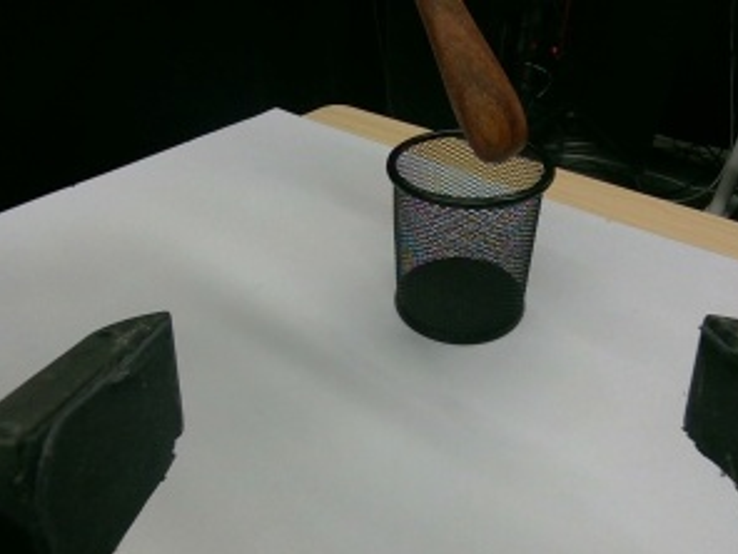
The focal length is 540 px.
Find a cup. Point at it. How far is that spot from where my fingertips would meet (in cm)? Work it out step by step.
Where the fingertips would meet: at (425, 340), depth: about 11.2 cm
Cup: at (460, 253), depth: about 28.3 cm
Ahead = object depth - fingertip depth = 28.3 - 11.2 = 17.1 cm
Right of the fingertips: about 3.2 cm
Down from the fingertips: about -3.3 cm
Total distance = sqrt(ahead^2 + right^2 + down^2) = sqrt(17.1^2 + 3.2^2 + (-3.3)^2) = 17.7 cm
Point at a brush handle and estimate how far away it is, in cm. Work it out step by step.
Position in the image: (484, 103)
Opposite edges: (447, 87), (496, 62)
Span in the image = sqrt((496 - 447)^2 + (87 - 62)^2) = 55 px
Physical span: about 2.3 cm
Depth = focal length * physical span / span in the image = 540 * 2.3 / 55 = 22.6 cm
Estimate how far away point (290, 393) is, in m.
0.297
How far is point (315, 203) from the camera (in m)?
0.456
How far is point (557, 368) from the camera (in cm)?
30.6
